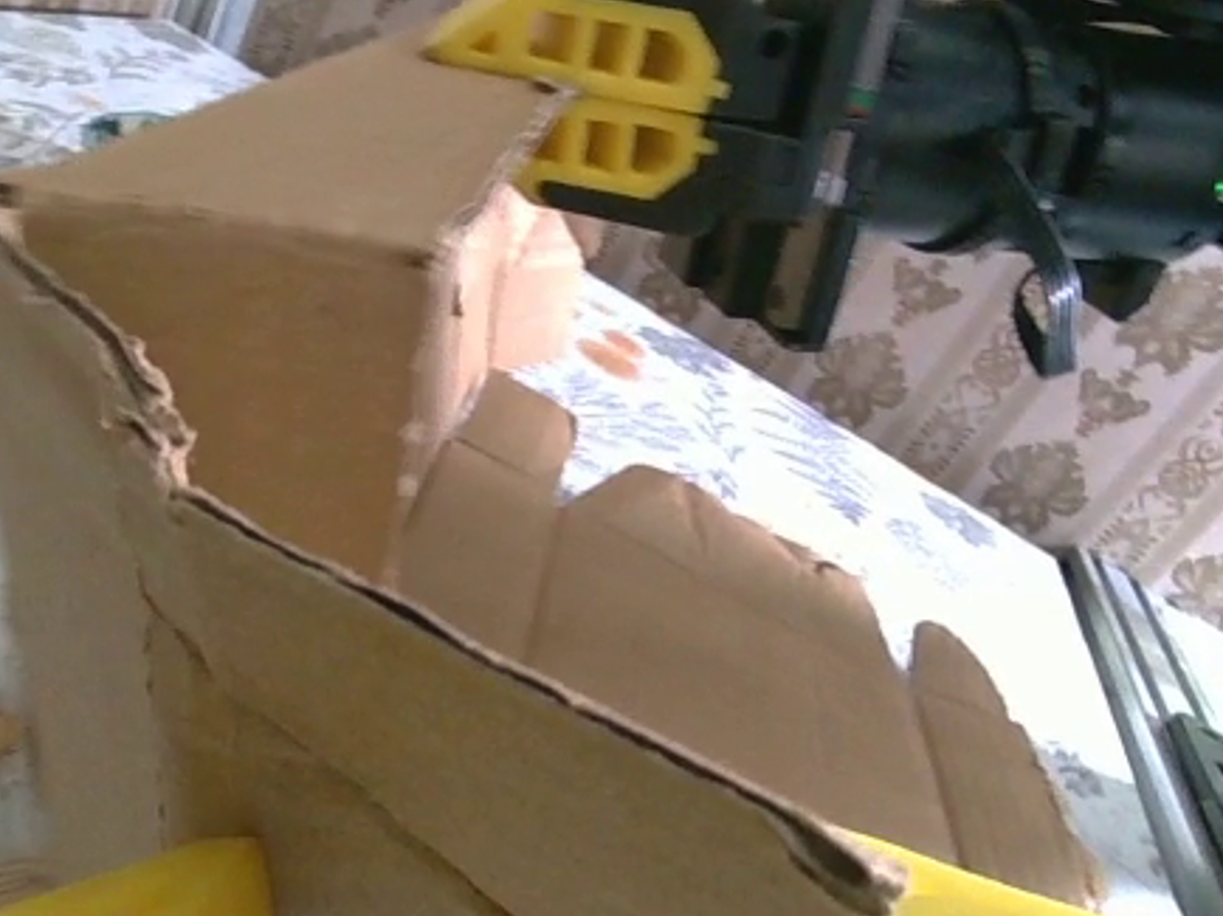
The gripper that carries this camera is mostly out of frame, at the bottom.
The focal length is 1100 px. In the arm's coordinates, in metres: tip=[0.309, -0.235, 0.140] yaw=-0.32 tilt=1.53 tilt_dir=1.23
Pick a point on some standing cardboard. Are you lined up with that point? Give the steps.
Standing cardboard: at (429, 768)
Going straight down, the gripper lands: below the image
Error right in the image ≈ -0.014 m
Error up in the image ≈ -0.006 m, after correcting for the viewing angle (in raw pixels, the point is above the landing spot)
Image right, in the arm's axes = (cos(yaw), sin(yaw)) = (cos(-0.32), sin(-0.32)) = (0.949, -0.315)
Image up, in the arm's axes = (-sin(yaw), cos(yaw)) = (0.315, 0.949)
Move = error right × image right + error up × image up = -0.014 × (0.949, -0.315) + (-0.006) × (0.315, 0.949) = (-0.015, -0.001) m
Target = tip + move = (0.309, -0.235) + (-0.015, -0.001) = (0.294, -0.236) m
Distance to move = √((-0.015)² + (-0.001)²) = 0.015 m
Lined up (within 0.02 m)? 0.015 < 0.02, so yes
